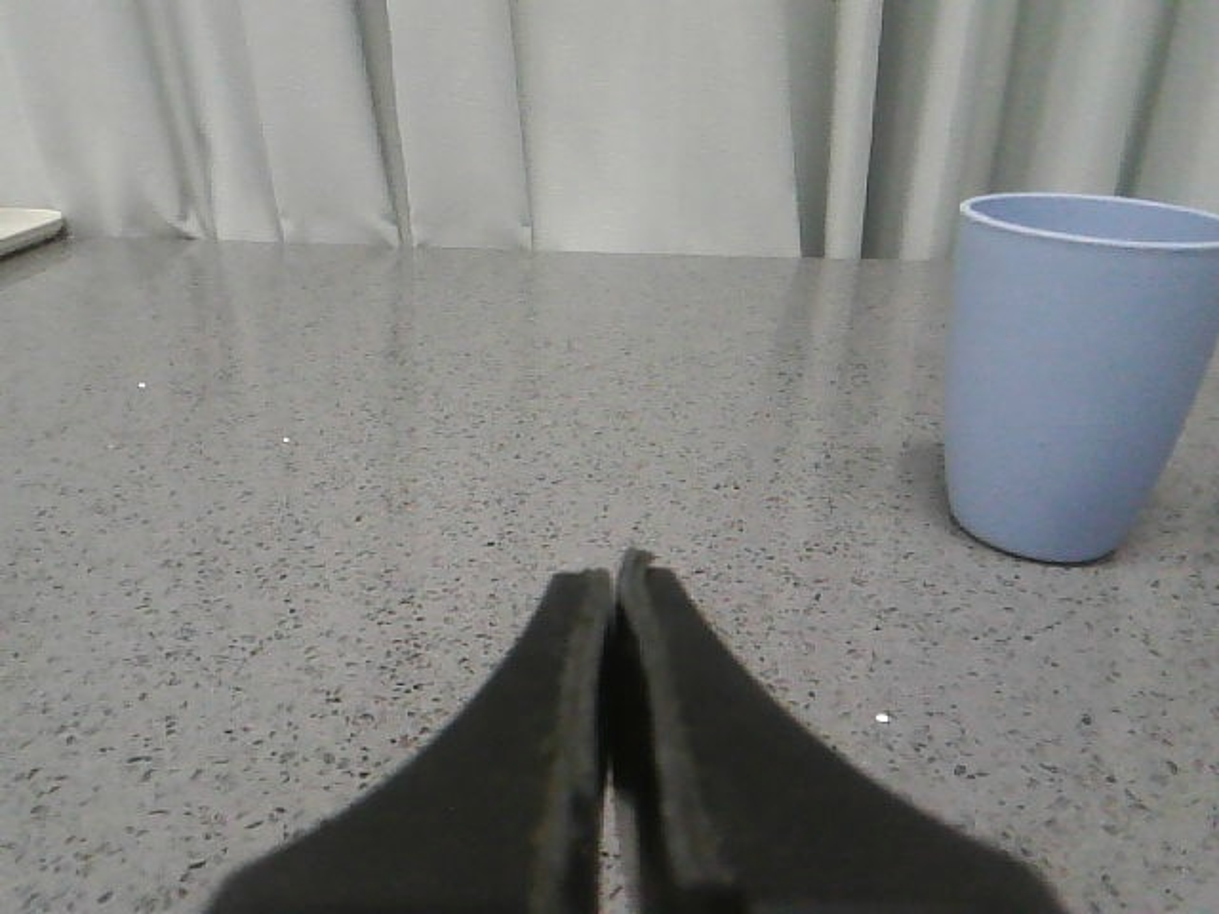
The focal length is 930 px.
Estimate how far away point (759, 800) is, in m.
0.068
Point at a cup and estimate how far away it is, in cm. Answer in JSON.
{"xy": [1086, 296], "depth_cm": 25.3}
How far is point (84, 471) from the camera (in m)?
0.344
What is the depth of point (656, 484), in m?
0.343
